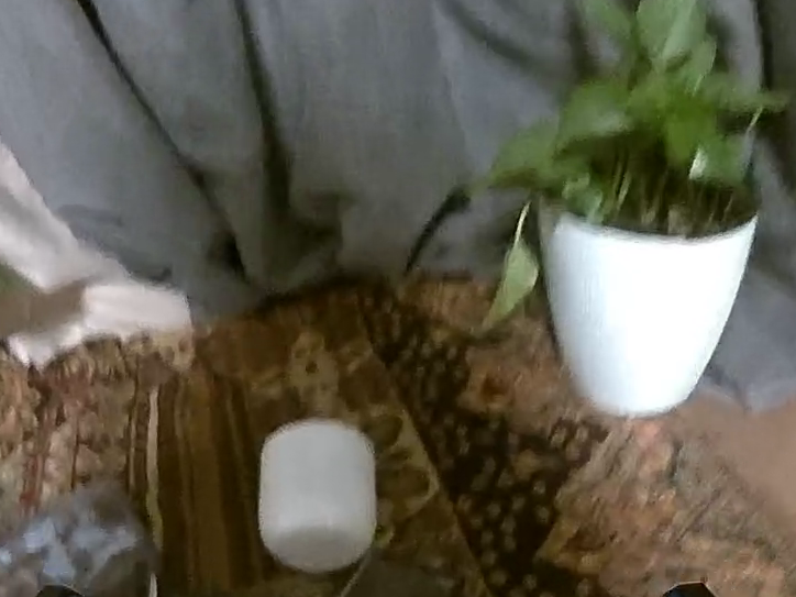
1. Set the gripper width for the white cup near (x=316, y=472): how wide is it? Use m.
0.069 meters
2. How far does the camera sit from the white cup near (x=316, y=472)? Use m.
0.377 meters
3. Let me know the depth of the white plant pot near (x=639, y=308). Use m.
0.378 meters
